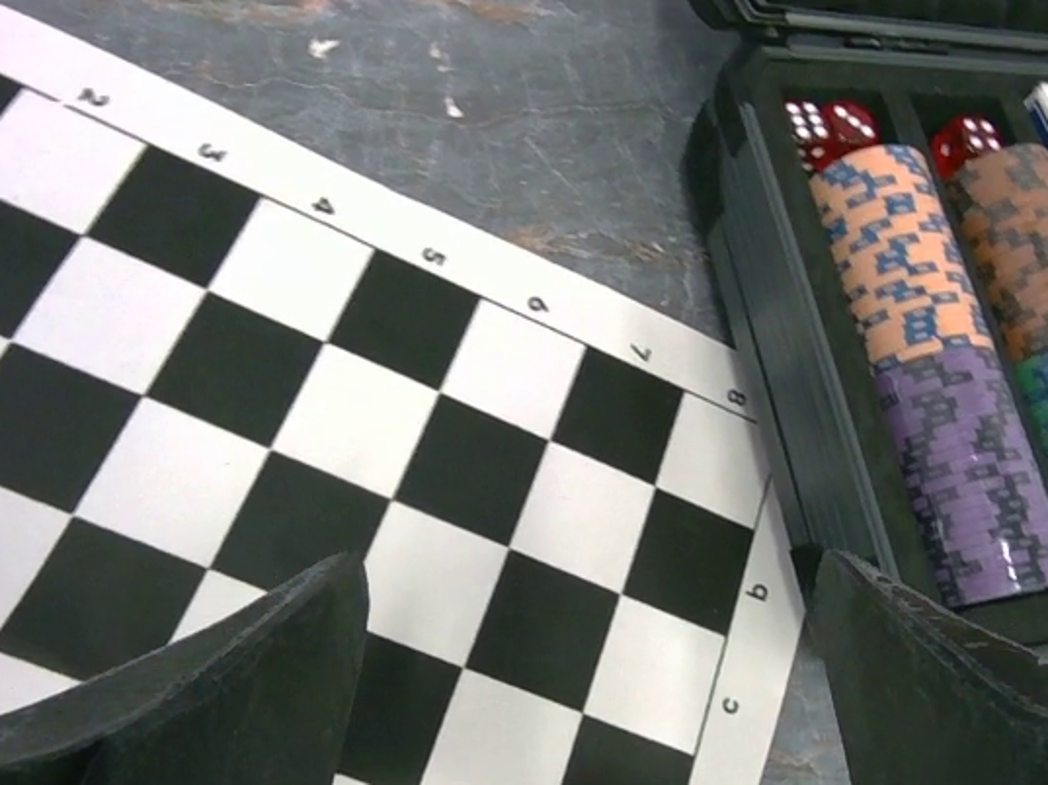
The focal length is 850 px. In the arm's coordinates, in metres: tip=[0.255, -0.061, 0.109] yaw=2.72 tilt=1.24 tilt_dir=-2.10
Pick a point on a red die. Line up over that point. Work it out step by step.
Red die: at (834, 127)
Where the gripper would land: (490, 651)
Gap right in the picture ≈ 0.099 m
Gap up in the picture ≈ 0.167 m
Picture right, in the arm's axes = (cos(yaw), sin(yaw)) = (cos(2.72), sin(2.72)) = (-0.912, 0.409)
Picture up, in the arm's axes = (-sin(yaw), cos(yaw)) = (-0.409, -0.912)
Move = gap right × picture right + gap up × picture up = 0.099 × (-0.912, 0.409) + 0.167 × (-0.409, -0.912) = (-0.159, -0.112) m
New position = tip + move = (0.255, -0.061) + (-0.159, -0.112) = (0.096, -0.173) m
Distance to move = √((-0.159)² + (-0.112)²) = 0.194 m
Lined up to begin with (within 0.02 m)? 0.194 ≥ 0.02, so no
